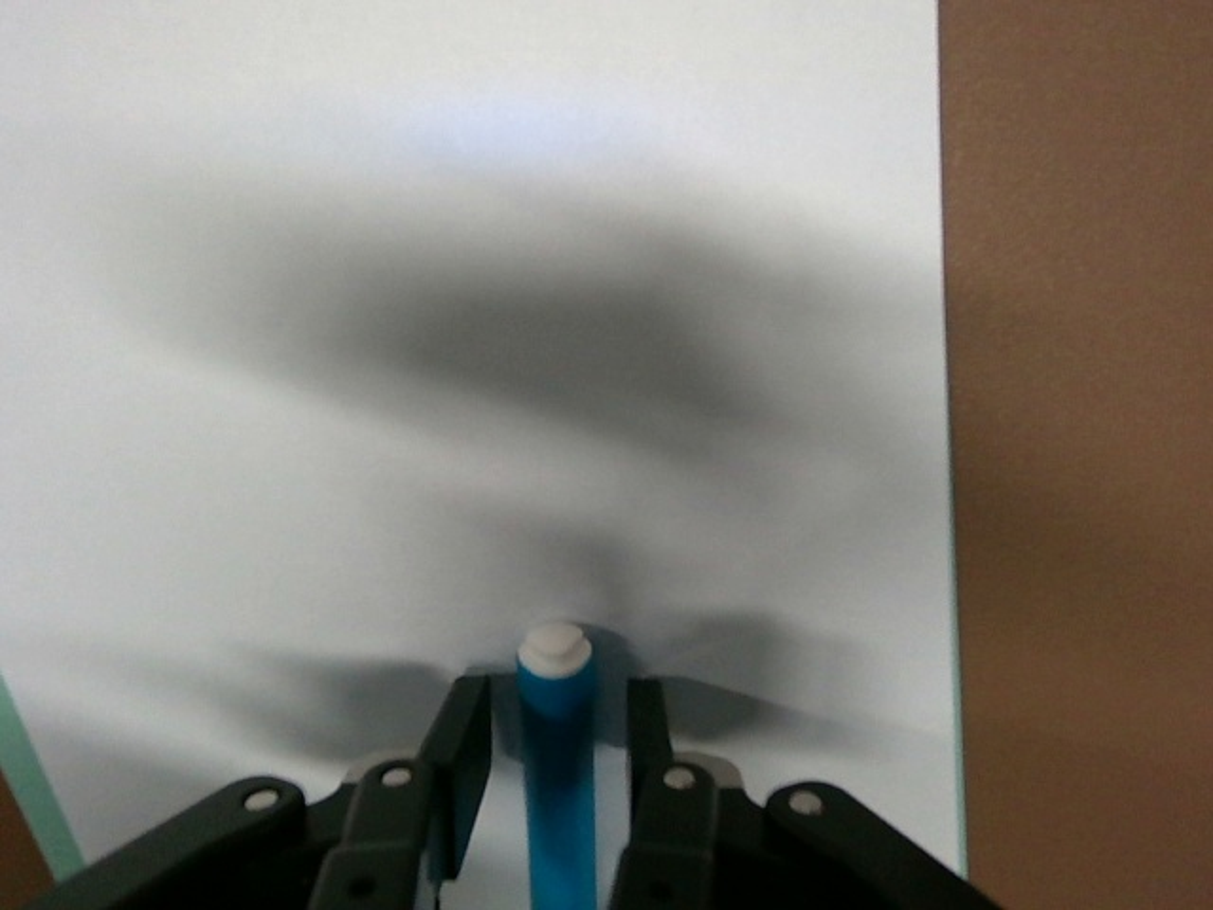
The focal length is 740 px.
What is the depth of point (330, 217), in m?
0.135
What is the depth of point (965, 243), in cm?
13.6
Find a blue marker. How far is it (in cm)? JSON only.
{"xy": [554, 759], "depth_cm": 14.9}
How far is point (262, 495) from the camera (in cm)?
15.1
